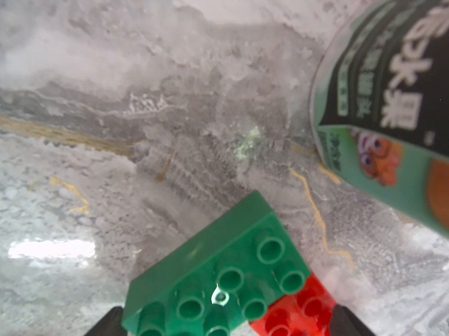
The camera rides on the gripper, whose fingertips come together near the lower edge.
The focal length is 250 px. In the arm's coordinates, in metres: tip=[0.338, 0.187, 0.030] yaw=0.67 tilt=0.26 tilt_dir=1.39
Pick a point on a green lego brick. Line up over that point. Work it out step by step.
Green lego brick: at (217, 288)
Spot straight below the gripper: (227, 321)
Gap right in the picture ≈ -0.005 m
Gap up in the picture ≈ 0.017 m
Picture right, in the arm's axes = (cos(yaw), sin(yaw)) = (cos(0.67), sin(0.67)) = (0.784, 0.621)
Picture up, in the arm's axes = (-sin(yaw), cos(yaw)) = (-0.621, 0.784)
Move = gap right · picture right + gap up · picture up = -0.005 · (0.784, 0.621) + 0.017 · (-0.621, 0.784) = (-0.014, 0.010) m
New position = tip + move = (0.338, 0.187) + (-0.014, 0.010) = (0.324, 0.197) m
Length of the move = √((-0.014)² + 0.010²) = 0.017 m
Lined up before the move (within 0.02 m)? 0.017 < 0.02, so yes
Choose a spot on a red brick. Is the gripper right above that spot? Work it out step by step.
Red brick: at (297, 331)
Spot straight below the gripper: (227, 321)
Gap right in the picture ≈ 0.034 m
Gap up in the picture ≈ -0.019 m
Picture right, in the arm's axes = (cos(yaw), sin(yaw)) = (cos(0.67), sin(0.67)) = (0.784, 0.621)
Picture up, in the arm's axes = (-sin(yaw), cos(yaw)) = (-0.621, 0.784)
Move = gap right · picture right + gap up · picture up = 0.034 · (0.784, 0.621) + (-0.019) · (-0.621, 0.784) = (0.038, 0.006) m
New position = tip + move = (0.338, 0.187) + (0.038, 0.006) = (0.376, 0.193) m
Length of the move = √(0.038² + 0.006²) = 0.038 m
Lined up (within 0.02 m)? 0.038 ≥ 0.02, so no
